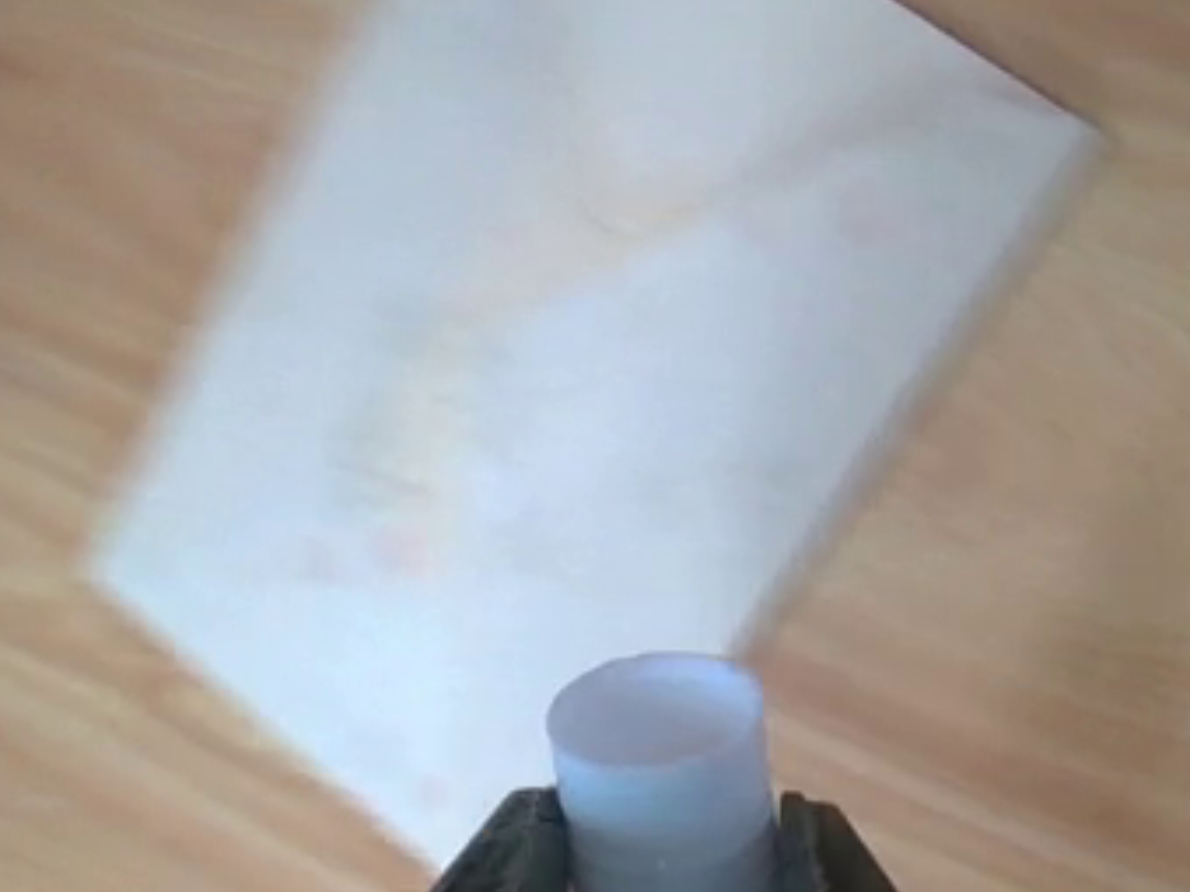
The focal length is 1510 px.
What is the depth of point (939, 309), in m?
0.22
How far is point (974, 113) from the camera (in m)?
0.21
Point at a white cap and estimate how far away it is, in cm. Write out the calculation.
Position in the image: (652, 722)
Opposite edges: (565, 812), (771, 794)
Apparent span = √((771 - 565)² + (812 - 794)²) = 207 px
Real span ≈ 1.8 cm
Distance from the camera = focal length · real span / apparent span = 1510 · 1.8 / 207 = 13.1 cm
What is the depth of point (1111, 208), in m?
0.21
